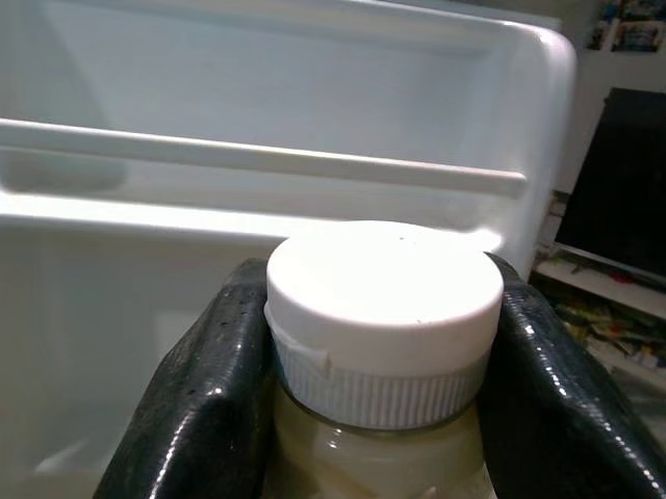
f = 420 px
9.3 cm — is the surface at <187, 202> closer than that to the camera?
no

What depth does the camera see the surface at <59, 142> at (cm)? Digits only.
19.7

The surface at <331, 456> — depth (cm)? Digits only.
6.3

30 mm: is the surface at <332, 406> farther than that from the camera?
yes

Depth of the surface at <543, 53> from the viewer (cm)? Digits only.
23.4

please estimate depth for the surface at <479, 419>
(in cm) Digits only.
7.1

